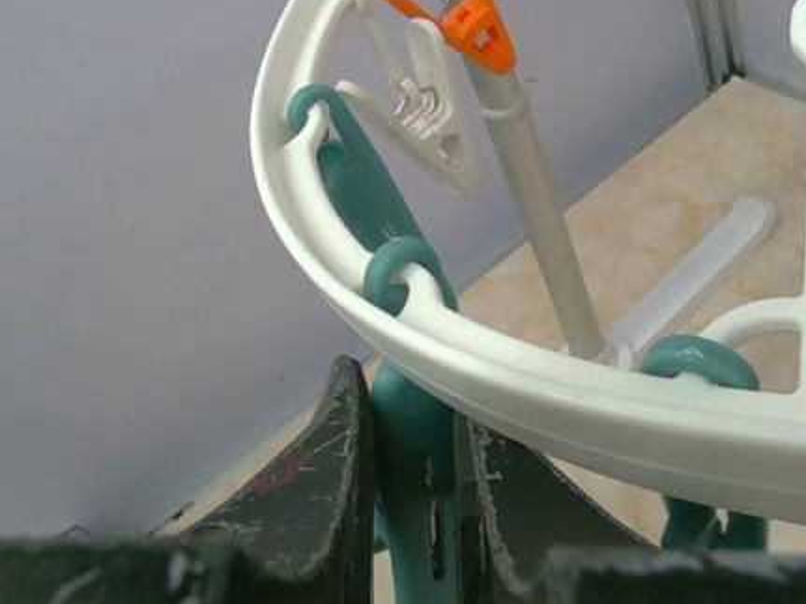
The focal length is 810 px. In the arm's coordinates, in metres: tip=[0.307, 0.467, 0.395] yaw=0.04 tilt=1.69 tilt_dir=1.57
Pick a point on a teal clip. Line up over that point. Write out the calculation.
Teal clip: pixel (683, 354)
Where the gripper would land: (427, 378)
Error right in the picture ≈ 0.044 m
Error up in the picture ≈ -0.031 m, ignoring height (the point only appears above the landing spot because of the viewpoint)
Picture right, in the arm's axes = (cos(yaw), sin(yaw)) = (cos(0.04), sin(0.04)) = (0.999, 0.040)
Picture up, in the arm's axes = (-sin(yaw), cos(yaw)) = (-0.040, 0.999)
Move = error right * picture right + error up * picture up = 0.044 * (0.999, 0.040) + (-0.031) * (-0.040, 0.999) = (0.045, -0.029) m
New position = tip + move = (0.307, 0.467) + (0.045, -0.029) = (0.352, 0.438) m
Distance to move = sqrt(0.045^2 + (-0.029)^2) = 0.054 m
Already lined up (within 0.02 m)? 0.054 >= 0.02, so no
